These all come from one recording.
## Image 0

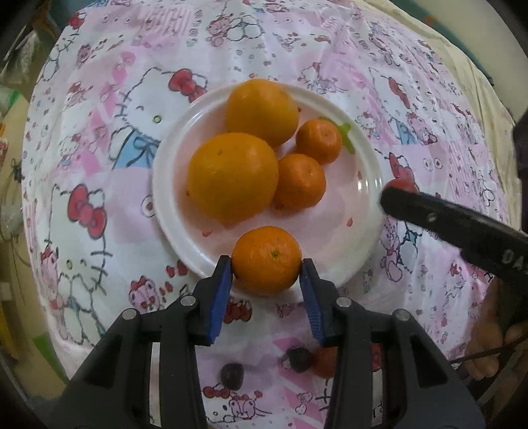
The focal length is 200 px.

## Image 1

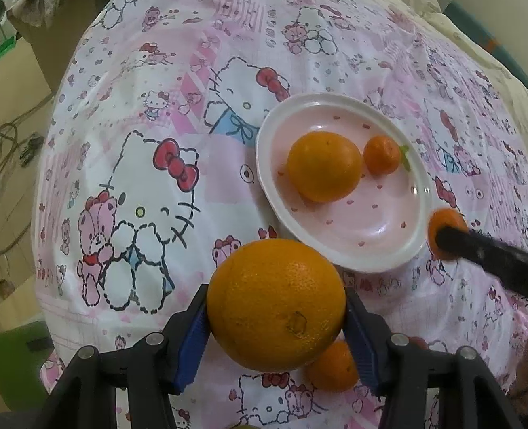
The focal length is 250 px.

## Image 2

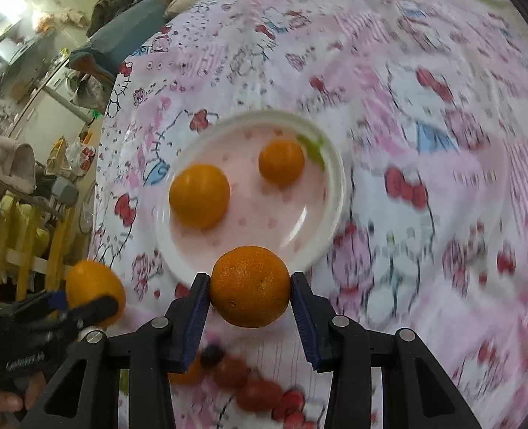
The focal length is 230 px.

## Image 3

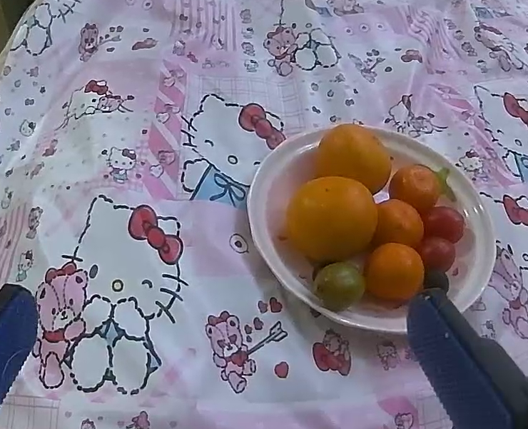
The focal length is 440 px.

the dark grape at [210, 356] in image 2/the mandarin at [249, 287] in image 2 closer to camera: the mandarin
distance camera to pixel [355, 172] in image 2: 18.8 cm
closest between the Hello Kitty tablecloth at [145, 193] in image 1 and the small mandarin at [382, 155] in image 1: the Hello Kitty tablecloth
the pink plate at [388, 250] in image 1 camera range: 20.8 cm
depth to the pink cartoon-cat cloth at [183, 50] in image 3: 42.9 cm
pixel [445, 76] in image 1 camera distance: 39.8 cm
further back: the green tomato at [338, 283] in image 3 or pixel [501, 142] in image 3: pixel [501, 142] in image 3
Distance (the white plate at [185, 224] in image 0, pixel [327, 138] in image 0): 13.3 cm
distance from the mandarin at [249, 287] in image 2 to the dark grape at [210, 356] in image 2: 11.5 cm
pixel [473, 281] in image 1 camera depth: 22.8 cm
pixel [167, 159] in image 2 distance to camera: 28.4 cm
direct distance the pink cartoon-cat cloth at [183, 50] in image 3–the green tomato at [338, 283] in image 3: 29.6 cm
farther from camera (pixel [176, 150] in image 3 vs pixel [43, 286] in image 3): pixel [176, 150] in image 3
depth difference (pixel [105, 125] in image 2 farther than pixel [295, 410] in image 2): 23.2 cm
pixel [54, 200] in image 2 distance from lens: 136.7 cm
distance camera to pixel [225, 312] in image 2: 10.9 cm
